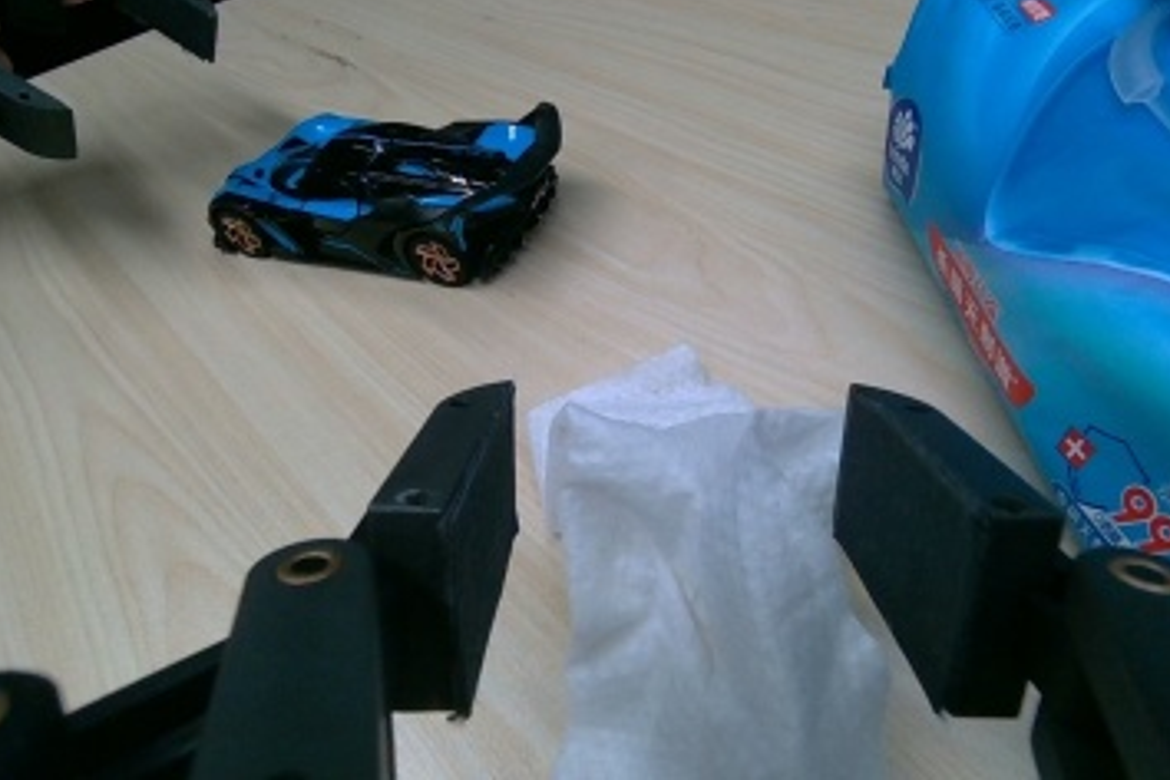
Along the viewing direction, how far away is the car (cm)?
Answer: Somewhere near 24.6 centimeters.
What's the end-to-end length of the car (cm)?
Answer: 13.0 centimeters.
